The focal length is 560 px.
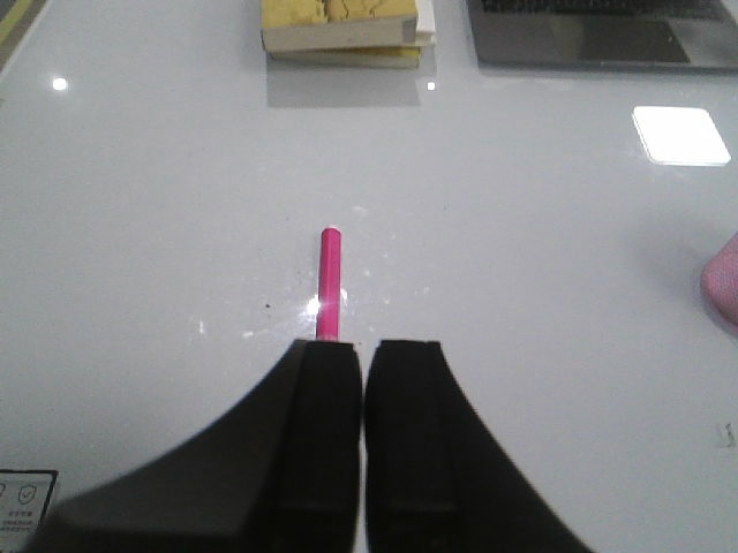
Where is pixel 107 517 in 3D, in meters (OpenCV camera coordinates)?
(-0.028, 0.029, 0.061)

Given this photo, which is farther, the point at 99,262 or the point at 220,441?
the point at 99,262

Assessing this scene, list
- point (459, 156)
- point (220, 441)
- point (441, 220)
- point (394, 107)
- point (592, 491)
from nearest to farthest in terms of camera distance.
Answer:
point (220, 441) → point (592, 491) → point (441, 220) → point (459, 156) → point (394, 107)

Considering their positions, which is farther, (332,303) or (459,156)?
(459,156)

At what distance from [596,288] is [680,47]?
340 millimetres

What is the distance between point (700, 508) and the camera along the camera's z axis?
1.096 ft

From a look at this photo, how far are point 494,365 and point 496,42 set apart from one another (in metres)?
0.37

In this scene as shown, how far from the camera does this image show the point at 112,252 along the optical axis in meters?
0.43

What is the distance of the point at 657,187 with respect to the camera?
490 millimetres

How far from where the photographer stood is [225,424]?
8.6 centimetres

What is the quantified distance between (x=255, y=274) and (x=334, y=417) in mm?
340

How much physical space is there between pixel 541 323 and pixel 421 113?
0.784ft

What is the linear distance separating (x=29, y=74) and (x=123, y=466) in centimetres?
41.6

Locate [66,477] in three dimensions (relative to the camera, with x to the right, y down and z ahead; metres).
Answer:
(-0.178, 0.133, 0.333)

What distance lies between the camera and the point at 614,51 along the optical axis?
23.40 inches

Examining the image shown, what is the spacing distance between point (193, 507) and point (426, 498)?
0.096 feet

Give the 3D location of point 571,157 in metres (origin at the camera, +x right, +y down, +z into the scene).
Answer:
(0.181, -0.084, 0.509)

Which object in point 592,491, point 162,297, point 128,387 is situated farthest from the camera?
point 162,297

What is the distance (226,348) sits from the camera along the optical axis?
0.39 meters

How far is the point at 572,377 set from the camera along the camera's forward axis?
1.250ft

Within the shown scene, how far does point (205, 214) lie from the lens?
457 millimetres

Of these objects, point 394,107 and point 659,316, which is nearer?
point 659,316

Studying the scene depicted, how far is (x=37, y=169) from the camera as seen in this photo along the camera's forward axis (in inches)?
18.91
